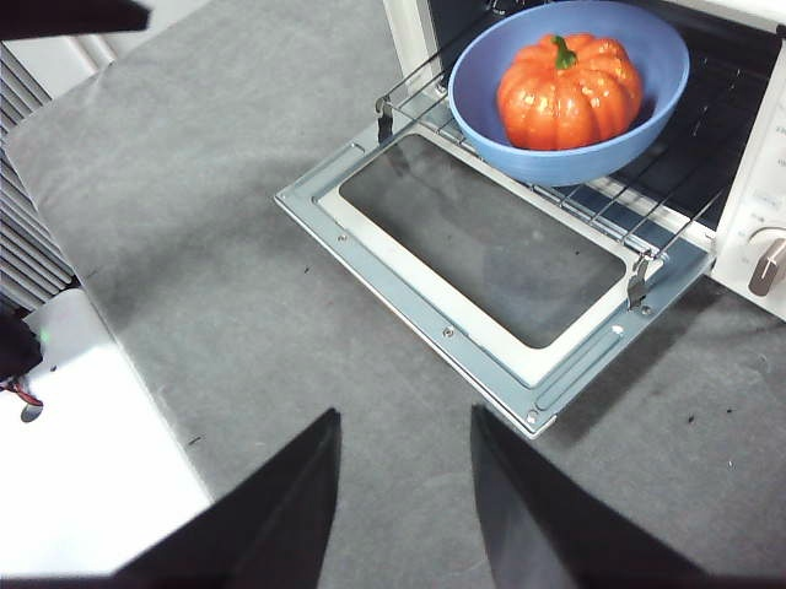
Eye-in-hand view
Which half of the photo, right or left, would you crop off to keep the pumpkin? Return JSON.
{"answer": "left"}
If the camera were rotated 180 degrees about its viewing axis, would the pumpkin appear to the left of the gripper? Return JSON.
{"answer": "yes"}
